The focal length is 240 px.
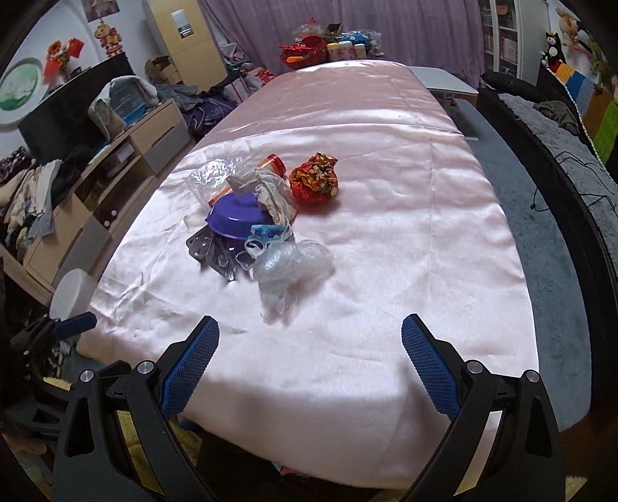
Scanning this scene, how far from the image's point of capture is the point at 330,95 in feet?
1.461

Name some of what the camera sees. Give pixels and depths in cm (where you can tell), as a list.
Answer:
- clear bag (294, 267)
- purple bowl (236, 218): 19.6 cm

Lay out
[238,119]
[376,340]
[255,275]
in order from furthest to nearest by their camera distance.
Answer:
[238,119], [255,275], [376,340]

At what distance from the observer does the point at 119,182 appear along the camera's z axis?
116.3cm

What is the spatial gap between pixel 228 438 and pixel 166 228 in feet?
0.887

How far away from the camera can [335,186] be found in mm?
216

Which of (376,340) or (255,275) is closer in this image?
(376,340)

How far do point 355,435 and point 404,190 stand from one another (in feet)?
0.708

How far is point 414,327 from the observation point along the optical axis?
0.097 m

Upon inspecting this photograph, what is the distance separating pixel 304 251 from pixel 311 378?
90 millimetres

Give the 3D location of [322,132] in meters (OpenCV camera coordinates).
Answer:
(0.022, -0.185, 0.328)

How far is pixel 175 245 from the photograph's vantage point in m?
0.256

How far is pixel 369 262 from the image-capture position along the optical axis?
18.2cm

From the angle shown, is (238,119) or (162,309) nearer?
(162,309)

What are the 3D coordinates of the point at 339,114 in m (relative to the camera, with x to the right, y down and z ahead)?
(0.054, -0.240, 0.358)

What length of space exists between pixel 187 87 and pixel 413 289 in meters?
2.150

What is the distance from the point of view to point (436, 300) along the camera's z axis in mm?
149

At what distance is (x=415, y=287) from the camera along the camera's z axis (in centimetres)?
15.9
